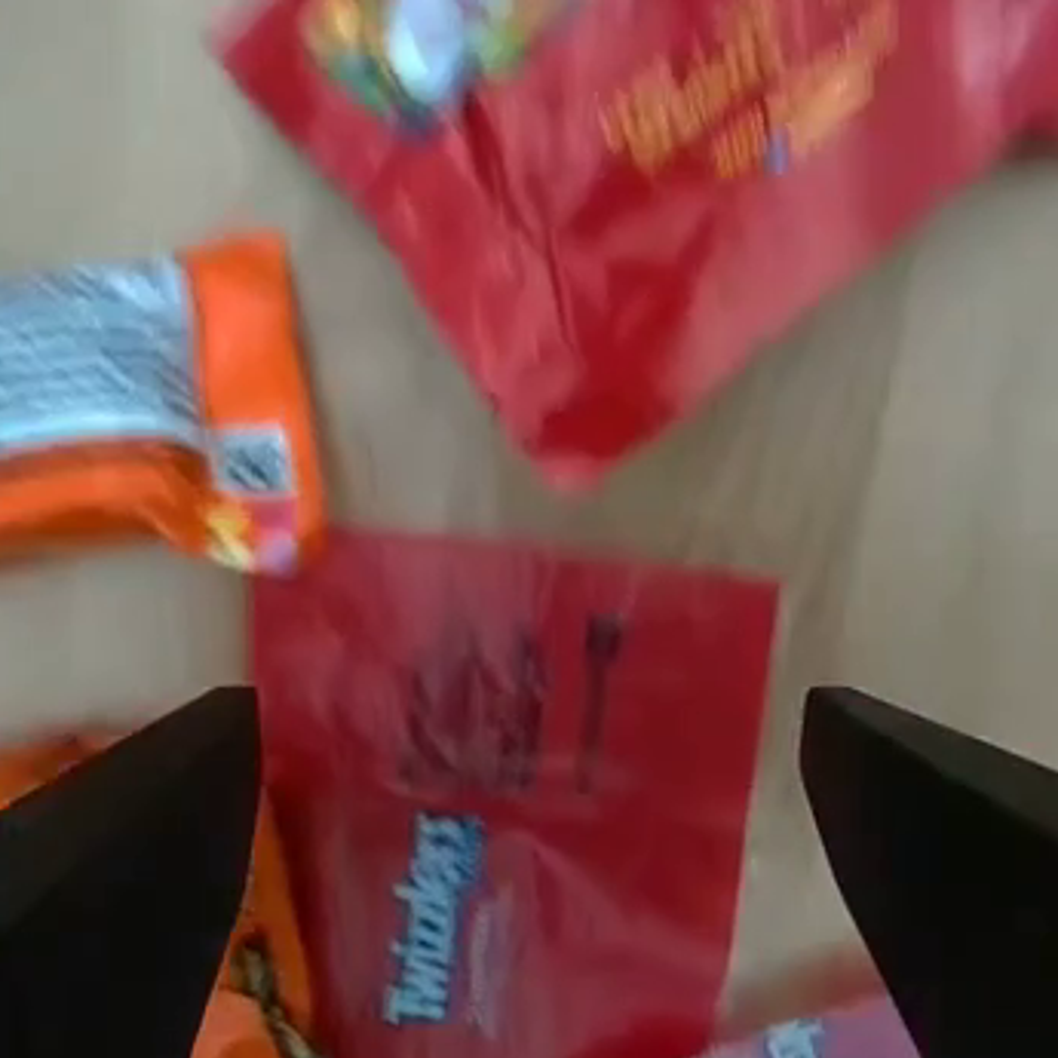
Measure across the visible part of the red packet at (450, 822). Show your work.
True size ≈ 5.5 cm
Edges: (276, 812), (744, 839)
Size in pixels = √((744 − 276)² + (839 − 812)²) = 469 px
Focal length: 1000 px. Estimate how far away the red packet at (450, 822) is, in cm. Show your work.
Depth = focal length × true size / size in pixels = 1000 × 5.5 / 469 = 11.7 cm
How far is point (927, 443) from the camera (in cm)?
11.1
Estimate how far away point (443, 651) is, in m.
0.113
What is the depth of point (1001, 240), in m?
0.108
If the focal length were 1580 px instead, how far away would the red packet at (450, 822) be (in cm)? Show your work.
Depth = focal length × true size / size in pixels = 1580 × 5.5 / 469 = 18.5 cm
